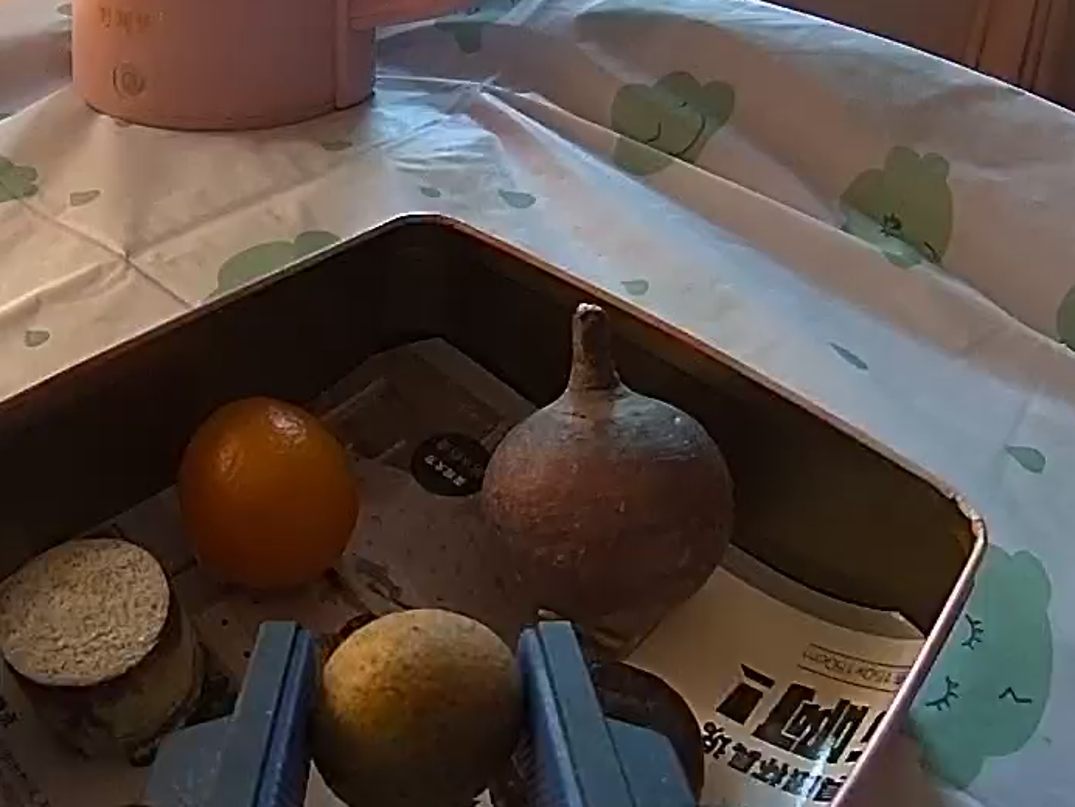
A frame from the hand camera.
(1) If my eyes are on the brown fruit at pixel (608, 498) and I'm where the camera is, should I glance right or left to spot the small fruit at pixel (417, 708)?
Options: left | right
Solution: left
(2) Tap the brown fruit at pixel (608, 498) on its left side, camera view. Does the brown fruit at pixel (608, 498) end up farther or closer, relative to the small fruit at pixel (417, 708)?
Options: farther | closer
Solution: farther
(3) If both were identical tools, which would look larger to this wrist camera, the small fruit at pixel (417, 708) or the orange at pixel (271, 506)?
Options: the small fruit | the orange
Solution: the small fruit
